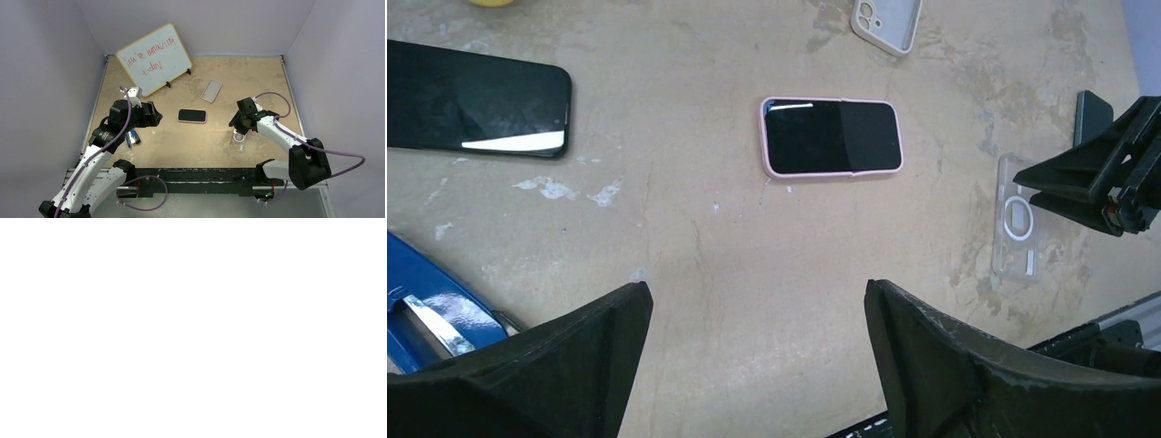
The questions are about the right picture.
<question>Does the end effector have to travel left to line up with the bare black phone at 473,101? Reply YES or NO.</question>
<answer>YES</answer>
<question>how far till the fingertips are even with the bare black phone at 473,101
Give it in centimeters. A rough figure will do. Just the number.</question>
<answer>16</answer>
